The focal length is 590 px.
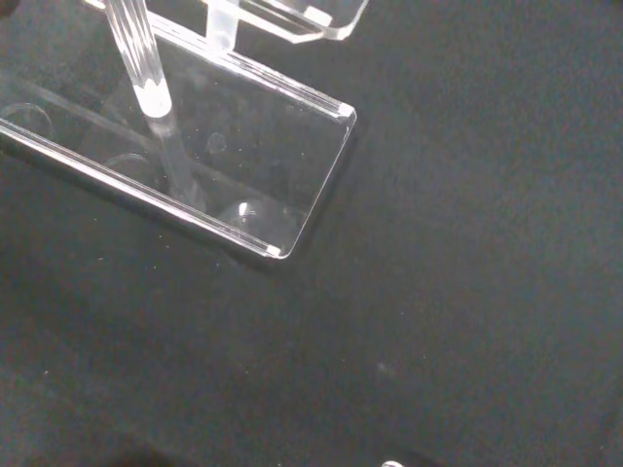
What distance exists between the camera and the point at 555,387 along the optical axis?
0.308 meters

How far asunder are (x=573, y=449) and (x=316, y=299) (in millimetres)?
148

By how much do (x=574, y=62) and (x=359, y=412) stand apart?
243 mm

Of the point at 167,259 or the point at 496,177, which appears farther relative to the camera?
the point at 496,177

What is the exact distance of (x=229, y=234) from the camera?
31.0 centimetres

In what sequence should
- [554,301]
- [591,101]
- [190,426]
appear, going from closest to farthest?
1. [190,426]
2. [554,301]
3. [591,101]

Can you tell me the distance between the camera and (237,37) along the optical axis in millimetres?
342

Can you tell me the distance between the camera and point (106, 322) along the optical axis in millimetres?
292

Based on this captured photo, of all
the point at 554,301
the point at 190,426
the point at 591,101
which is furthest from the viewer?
the point at 591,101

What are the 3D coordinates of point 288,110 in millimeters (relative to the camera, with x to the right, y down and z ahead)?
(-14, -69, 332)

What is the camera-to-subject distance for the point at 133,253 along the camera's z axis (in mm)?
302

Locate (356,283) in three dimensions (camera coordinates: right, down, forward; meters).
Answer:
(0.022, 0.026, 0.311)

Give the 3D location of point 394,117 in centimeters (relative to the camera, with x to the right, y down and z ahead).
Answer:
(4.6, -6.7, 33.9)

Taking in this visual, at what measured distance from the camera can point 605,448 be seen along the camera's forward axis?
302 mm

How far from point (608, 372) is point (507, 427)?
0.063m

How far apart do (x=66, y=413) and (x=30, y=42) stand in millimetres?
198

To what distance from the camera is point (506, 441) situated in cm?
29.8

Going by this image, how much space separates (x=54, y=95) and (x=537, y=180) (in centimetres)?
26.8

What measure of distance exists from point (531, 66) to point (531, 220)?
97 mm

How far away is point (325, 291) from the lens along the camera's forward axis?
0.308 metres

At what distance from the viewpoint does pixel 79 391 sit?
283 mm

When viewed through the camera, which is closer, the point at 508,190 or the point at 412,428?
the point at 412,428
